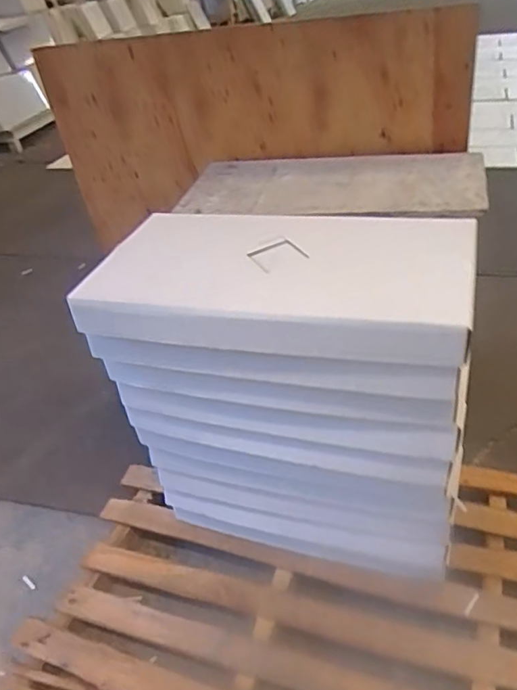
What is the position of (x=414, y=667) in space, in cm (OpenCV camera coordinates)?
(29.5, 60.5, 100.5)

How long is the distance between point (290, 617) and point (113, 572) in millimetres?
417

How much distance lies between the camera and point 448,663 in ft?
3.26

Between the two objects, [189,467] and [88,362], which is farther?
[88,362]

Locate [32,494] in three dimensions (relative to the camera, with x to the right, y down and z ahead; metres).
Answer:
(-0.651, 0.432, 1.640)

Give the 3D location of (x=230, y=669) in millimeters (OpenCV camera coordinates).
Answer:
(-53, 636, 1082)

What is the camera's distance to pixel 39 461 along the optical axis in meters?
1.74

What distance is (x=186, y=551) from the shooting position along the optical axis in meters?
1.33

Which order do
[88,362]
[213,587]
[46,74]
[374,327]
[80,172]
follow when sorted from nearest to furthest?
1. [374,327]
2. [213,587]
3. [46,74]
4. [80,172]
5. [88,362]

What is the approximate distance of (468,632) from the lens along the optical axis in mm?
1031

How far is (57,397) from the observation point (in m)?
1.93

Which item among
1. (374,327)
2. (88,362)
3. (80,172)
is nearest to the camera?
(374,327)

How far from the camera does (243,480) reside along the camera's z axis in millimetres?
1111

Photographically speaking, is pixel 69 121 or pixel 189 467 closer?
pixel 189 467

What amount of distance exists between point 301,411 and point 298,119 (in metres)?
0.74

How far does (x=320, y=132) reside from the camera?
4.169 feet

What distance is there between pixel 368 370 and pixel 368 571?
601 mm

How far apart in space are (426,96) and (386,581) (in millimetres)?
1042

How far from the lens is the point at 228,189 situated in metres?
1.22

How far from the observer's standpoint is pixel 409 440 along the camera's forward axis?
84.2 cm

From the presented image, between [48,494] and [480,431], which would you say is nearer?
[480,431]

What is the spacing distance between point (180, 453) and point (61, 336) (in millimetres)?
1118

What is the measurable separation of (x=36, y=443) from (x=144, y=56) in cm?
121.0
